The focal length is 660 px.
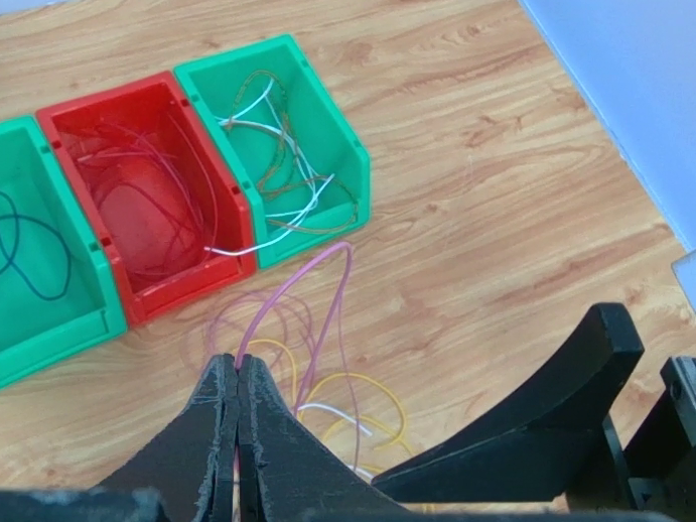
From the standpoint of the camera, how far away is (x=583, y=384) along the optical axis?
0.225m

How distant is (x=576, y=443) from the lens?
0.248m

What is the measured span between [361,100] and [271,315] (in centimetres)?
26.4

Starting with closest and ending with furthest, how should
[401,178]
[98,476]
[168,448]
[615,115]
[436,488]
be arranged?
[168,448] < [436,488] < [98,476] < [401,178] < [615,115]

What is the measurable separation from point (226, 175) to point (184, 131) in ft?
0.191

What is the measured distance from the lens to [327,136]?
596 mm

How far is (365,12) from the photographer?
0.755 metres

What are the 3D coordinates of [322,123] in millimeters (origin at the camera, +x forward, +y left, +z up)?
(595, 25, 122)

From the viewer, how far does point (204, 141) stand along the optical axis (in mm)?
526

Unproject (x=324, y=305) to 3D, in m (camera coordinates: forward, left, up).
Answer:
(0.596, 0.023, -0.041)

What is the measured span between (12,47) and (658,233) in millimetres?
698

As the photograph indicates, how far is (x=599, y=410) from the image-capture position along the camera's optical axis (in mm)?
235

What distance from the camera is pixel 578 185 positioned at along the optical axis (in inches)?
29.96

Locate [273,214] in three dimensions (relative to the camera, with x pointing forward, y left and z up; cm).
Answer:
(61.0, 7.1, 4.3)

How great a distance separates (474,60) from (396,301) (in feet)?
1.061

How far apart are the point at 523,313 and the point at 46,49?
0.526m

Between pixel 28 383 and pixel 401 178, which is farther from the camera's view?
pixel 401 178

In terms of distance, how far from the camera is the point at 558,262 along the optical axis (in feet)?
2.326

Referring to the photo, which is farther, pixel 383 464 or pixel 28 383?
pixel 383 464

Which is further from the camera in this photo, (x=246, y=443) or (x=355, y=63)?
(x=355, y=63)

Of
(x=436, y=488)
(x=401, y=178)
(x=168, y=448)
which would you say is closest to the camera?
(x=168, y=448)

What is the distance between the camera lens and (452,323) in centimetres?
63.5

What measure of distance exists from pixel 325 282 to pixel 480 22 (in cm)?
40.3
